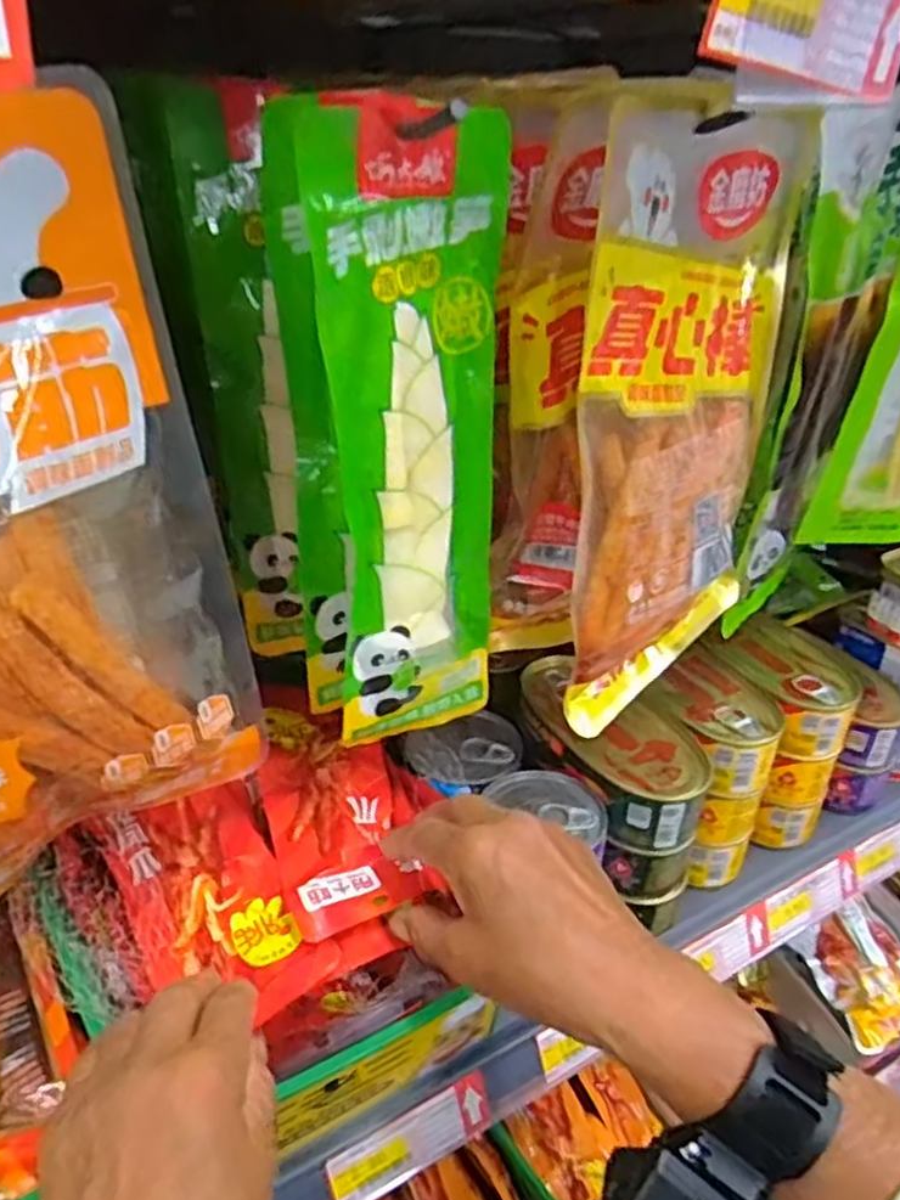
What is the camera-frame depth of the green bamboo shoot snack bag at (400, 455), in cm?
36.3
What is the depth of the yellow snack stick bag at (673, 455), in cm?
40.8
